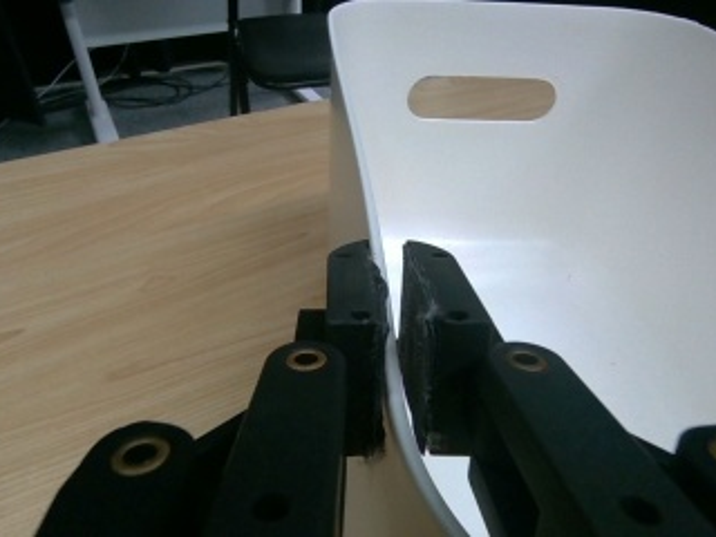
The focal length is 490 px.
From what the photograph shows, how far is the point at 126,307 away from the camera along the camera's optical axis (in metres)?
0.27

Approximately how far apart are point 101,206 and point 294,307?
17.2cm

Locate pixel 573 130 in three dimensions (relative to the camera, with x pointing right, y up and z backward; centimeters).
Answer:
(12.7, 8.1, -29.0)

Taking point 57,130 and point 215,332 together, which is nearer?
point 215,332

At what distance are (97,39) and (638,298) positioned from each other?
182.3 cm

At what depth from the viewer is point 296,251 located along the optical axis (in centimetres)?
32.0

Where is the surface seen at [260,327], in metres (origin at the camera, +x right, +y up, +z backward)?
(-0.055, -0.033, -0.270)

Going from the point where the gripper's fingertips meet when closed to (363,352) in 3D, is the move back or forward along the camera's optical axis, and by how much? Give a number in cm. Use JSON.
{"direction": "back", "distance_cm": 3.5}

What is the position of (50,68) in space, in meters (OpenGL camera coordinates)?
(-1.077, 0.700, -1.654)

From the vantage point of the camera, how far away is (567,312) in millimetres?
287

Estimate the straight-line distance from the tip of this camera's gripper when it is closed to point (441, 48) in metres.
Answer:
0.19

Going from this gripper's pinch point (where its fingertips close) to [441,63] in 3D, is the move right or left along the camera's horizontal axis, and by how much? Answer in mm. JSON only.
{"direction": "right", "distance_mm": 39}

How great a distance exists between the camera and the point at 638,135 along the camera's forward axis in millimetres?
274

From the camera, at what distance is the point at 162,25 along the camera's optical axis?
166.3cm

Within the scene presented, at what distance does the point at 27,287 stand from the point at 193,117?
1.60 metres

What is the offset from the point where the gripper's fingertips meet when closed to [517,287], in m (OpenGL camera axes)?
(0.091, -0.004, -0.185)

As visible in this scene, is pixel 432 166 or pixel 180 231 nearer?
pixel 432 166

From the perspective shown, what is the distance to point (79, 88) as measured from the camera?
1.73 meters

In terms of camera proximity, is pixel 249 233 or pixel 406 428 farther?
pixel 249 233

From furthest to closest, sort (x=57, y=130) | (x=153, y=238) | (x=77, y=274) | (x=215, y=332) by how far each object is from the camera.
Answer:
(x=57, y=130) → (x=153, y=238) → (x=77, y=274) → (x=215, y=332)

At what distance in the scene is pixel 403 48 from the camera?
25.3 centimetres

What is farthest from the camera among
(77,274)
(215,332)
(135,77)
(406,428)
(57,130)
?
(135,77)

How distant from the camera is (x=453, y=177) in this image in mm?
299

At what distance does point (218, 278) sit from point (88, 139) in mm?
1567

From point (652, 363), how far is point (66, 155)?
0.44 meters

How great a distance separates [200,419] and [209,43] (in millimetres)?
2121

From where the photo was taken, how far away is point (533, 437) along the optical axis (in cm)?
5.9
